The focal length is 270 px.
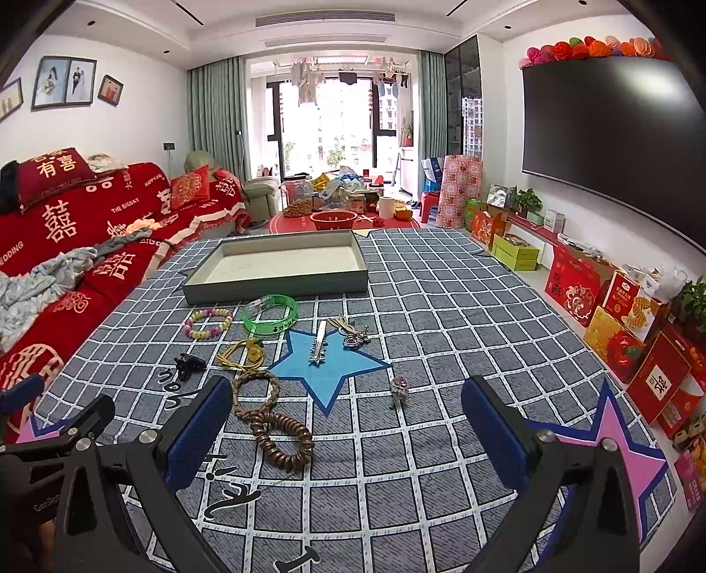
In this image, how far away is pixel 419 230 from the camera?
2.195 ft

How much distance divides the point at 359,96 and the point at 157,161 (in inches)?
135.58

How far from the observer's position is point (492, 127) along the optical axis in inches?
79.95

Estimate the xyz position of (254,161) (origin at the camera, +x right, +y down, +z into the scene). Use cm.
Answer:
(-132.0, -203.5, 342.4)

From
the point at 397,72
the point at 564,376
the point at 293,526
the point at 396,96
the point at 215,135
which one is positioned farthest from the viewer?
the point at 396,96

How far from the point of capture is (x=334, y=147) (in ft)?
13.795

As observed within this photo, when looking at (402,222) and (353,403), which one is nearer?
(353,403)

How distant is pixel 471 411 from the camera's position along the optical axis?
92 mm

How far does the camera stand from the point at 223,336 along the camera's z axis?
12.49 inches

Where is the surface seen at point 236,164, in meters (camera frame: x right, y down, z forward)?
(-1.412, -1.775, 3.004)

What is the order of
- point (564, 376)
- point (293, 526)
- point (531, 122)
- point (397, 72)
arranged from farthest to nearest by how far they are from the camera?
point (397, 72), point (531, 122), point (564, 376), point (293, 526)

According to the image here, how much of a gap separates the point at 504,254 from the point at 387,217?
1192 mm

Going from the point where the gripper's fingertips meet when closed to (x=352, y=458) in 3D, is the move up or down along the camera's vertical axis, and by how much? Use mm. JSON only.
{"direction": "down", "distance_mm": 83}

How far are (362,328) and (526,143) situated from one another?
2.516 metres

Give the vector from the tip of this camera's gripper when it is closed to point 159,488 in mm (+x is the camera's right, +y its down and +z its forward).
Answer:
(-44, 7, -89)

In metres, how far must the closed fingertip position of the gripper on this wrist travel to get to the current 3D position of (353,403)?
0.116

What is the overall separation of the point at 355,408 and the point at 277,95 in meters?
5.154

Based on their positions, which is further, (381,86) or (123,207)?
(381,86)

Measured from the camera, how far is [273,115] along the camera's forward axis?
381.8 centimetres

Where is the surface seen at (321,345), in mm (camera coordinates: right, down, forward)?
(-26, 49, 294)

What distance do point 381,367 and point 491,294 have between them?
0.785 ft

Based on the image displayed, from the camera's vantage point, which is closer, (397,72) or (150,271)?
(150,271)

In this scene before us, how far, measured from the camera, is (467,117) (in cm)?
229.4

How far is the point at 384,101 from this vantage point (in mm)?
3795

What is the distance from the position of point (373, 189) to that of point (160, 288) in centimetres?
131.8

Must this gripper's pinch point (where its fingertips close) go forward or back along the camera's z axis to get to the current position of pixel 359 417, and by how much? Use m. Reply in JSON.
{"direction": "forward", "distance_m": 0.088}

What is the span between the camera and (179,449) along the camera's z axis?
59 mm
